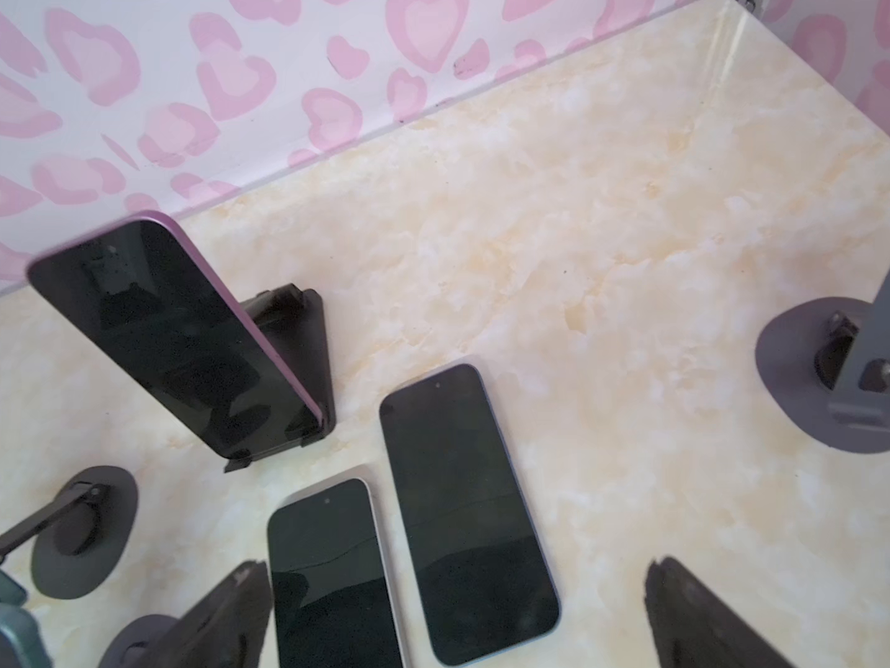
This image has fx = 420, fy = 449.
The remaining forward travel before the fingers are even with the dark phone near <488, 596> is 3.1 inches.
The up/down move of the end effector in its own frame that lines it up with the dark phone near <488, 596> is 4.8 inches down.
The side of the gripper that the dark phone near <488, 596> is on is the right.
